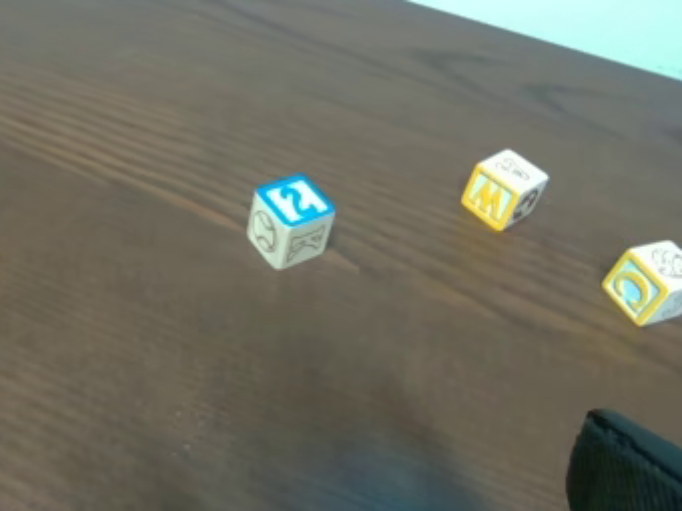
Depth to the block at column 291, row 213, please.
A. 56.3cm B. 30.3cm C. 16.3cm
B.
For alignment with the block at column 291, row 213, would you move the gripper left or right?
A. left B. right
B.
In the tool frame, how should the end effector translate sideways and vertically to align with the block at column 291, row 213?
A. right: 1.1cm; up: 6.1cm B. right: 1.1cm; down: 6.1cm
B.
